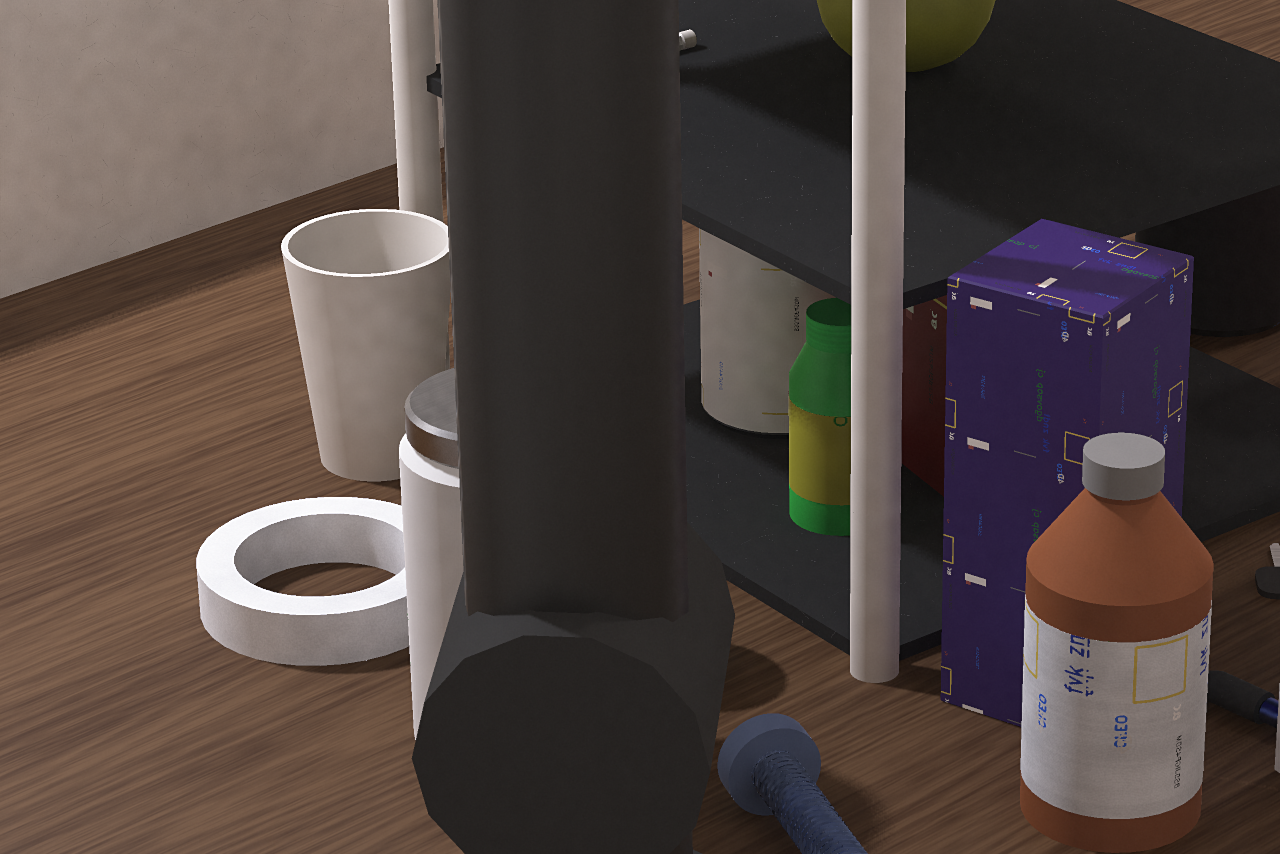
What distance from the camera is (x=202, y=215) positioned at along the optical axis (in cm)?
199.5

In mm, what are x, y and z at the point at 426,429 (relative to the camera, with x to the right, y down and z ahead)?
(-80, 1, 1428)

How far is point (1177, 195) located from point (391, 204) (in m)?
0.571

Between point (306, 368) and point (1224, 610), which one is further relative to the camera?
point (306, 368)

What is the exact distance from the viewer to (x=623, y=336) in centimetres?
119.7

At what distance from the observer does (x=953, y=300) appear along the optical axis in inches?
57.33

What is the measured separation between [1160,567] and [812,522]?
290 mm

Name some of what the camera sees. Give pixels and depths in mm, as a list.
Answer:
- bolt (783, 782): 1429 mm

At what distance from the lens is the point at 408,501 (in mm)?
1449

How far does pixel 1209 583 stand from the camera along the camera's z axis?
4.606 feet

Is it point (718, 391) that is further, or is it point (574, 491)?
point (718, 391)

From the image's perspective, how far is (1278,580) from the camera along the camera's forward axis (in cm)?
161.7

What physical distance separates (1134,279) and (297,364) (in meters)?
0.532

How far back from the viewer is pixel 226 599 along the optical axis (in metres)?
1.577

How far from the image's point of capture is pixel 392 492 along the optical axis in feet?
5.629

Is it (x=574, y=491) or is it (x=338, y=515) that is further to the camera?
(x=338, y=515)

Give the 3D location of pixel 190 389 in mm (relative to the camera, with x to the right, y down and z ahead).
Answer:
(-216, -18, 1819)

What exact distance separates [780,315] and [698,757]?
1.642ft
